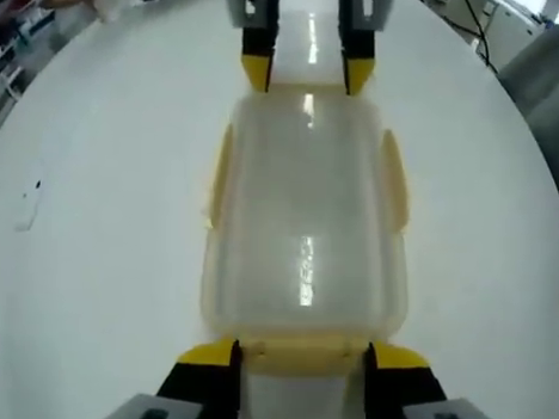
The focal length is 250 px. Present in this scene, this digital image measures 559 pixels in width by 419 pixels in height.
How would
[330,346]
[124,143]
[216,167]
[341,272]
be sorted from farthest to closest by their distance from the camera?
[124,143] > [216,167] > [341,272] > [330,346]

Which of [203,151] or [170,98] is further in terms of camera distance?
[170,98]

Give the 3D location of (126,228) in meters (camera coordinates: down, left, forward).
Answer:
(0.012, 0.111, 0.158)

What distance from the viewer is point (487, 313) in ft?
0.364

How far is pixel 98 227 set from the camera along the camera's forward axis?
0.527 feet

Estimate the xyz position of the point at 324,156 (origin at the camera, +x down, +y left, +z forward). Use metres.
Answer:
(-0.036, -0.030, 0.166)

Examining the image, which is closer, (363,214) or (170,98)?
(363,214)

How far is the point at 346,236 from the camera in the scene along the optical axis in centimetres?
13.2

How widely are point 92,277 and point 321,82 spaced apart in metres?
0.247

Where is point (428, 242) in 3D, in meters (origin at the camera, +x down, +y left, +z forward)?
(0.020, -0.092, 0.137)

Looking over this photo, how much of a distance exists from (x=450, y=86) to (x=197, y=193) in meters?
0.276

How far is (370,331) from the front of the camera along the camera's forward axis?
0.112 meters

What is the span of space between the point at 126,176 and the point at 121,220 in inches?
1.57

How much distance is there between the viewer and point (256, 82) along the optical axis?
17.0cm

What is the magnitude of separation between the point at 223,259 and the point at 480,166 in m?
0.210

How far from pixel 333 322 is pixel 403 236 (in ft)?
0.222

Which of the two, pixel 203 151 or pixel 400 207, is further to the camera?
pixel 203 151

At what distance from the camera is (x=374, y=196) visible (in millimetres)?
147

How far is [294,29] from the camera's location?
0.266m

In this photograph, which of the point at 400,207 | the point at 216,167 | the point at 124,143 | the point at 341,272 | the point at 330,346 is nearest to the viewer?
the point at 330,346

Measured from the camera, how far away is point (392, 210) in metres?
0.143

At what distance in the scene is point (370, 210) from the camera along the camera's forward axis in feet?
0.465

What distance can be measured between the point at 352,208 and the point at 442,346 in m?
0.101
